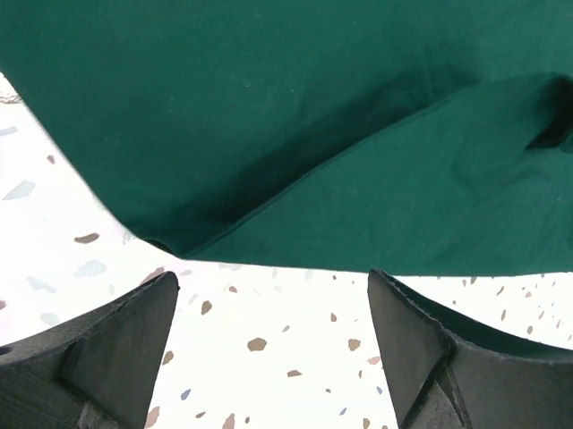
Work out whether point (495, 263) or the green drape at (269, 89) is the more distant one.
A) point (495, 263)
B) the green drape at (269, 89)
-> A
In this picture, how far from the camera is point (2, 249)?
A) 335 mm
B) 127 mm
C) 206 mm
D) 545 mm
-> C
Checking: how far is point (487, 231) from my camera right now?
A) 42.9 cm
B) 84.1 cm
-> A
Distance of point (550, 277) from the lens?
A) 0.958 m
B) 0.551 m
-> B
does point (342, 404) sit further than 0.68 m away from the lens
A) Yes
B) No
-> B
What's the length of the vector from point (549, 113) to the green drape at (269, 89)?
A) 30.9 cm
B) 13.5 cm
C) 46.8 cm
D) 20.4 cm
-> A
